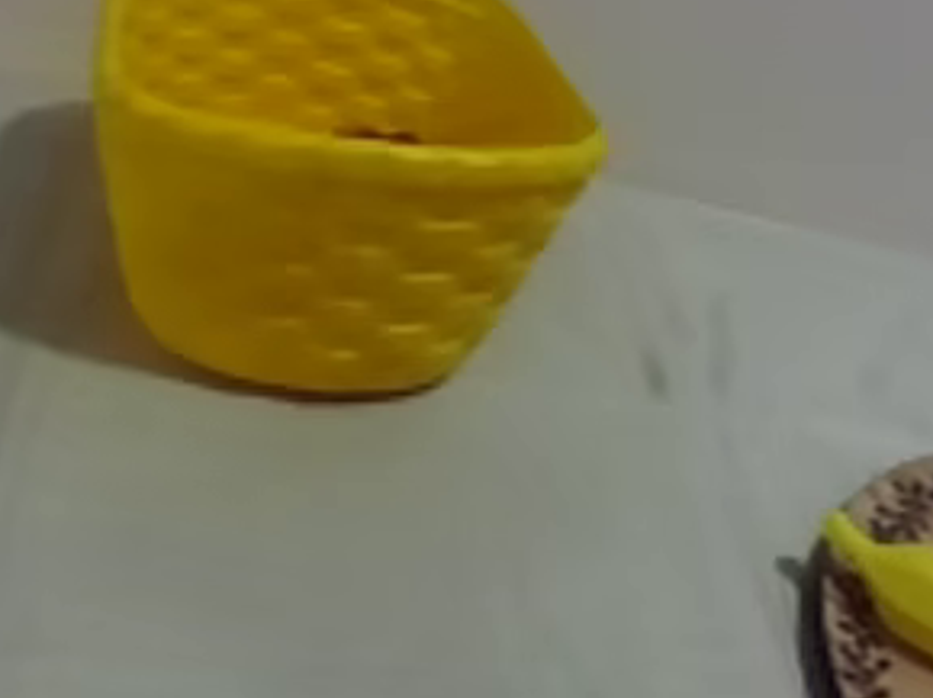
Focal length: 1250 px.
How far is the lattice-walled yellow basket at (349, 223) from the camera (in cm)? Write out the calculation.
Physical span ≈ 16.6 cm
Edge pixels: (100, 132), (560, 209)
Span in the image = sqrt((560 - 100)^2 + (209 - 132)^2) = 466 px
Distance from the camera = focal length * physical span / span in the image = 1250 * 16.6 / 466 = 44.5 cm
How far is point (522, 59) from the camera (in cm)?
53.2
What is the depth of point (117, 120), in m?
0.41
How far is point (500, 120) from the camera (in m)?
0.54
